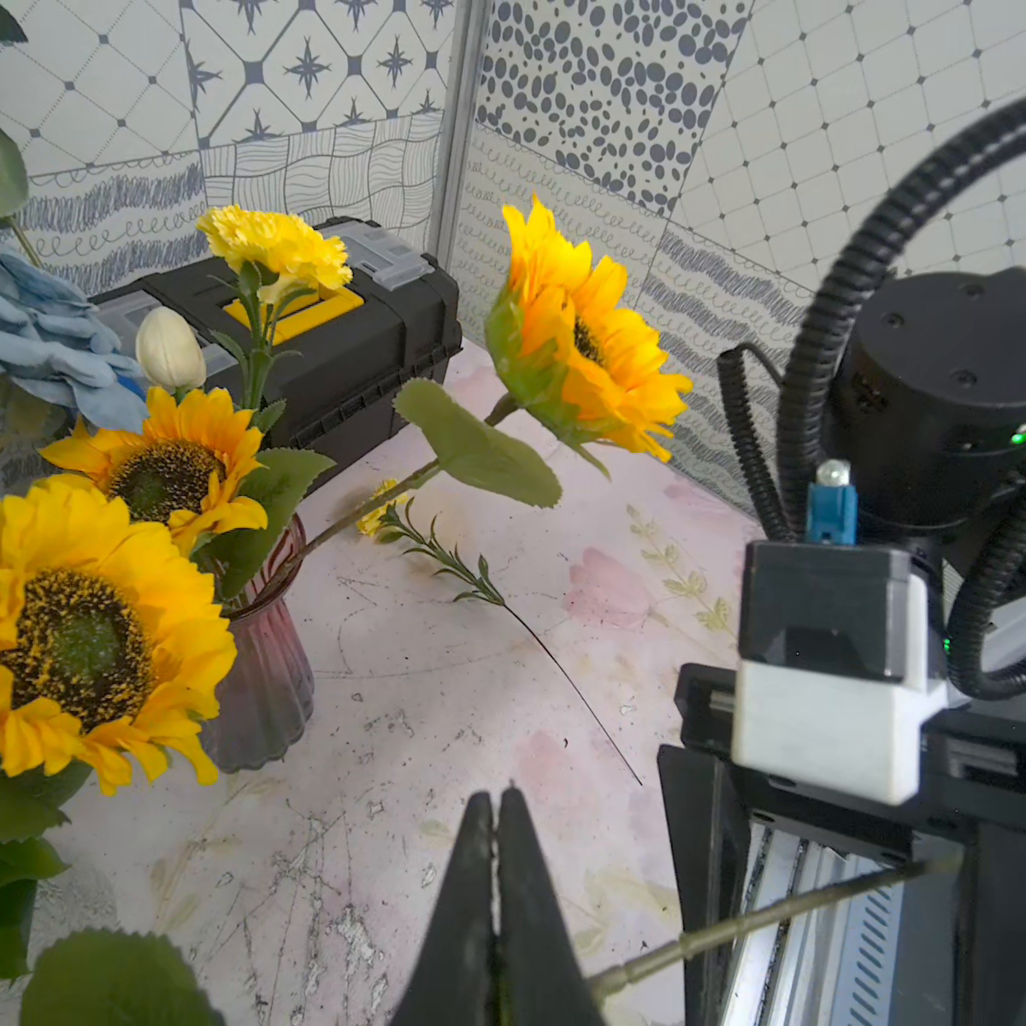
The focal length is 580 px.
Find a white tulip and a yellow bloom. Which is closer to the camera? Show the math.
White tulip: pixel (169, 347), depth ≈ 32.9 cm
Yellow bloom: pixel (84, 668), depth ≈ 16.5 cm
Comparison: 16.5 < 32.9
Closer: yellow bloom
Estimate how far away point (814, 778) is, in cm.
11.3
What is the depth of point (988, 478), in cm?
16.0
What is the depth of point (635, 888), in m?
0.463
